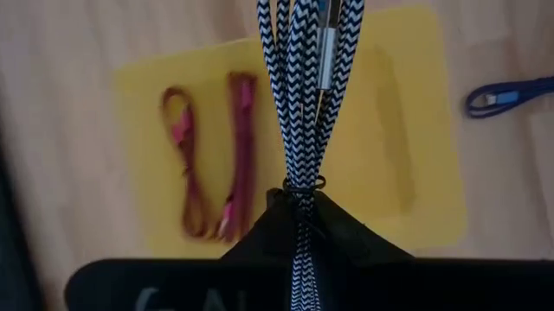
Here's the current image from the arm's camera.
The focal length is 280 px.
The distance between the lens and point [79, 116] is 29cm.
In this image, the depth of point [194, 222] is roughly 29cm.
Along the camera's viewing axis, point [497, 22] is 27cm out.
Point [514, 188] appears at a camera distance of 28cm.
